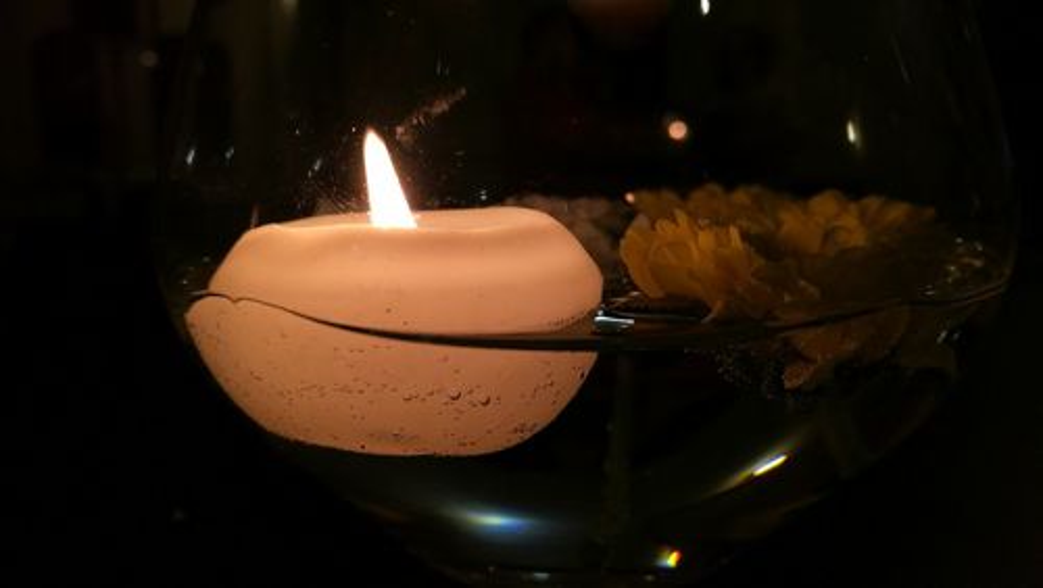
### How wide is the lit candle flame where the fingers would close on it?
0.4 cm

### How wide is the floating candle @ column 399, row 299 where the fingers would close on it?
4.8 cm

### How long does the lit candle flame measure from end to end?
1.2 cm

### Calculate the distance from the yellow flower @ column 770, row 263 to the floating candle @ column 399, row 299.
4.3 cm

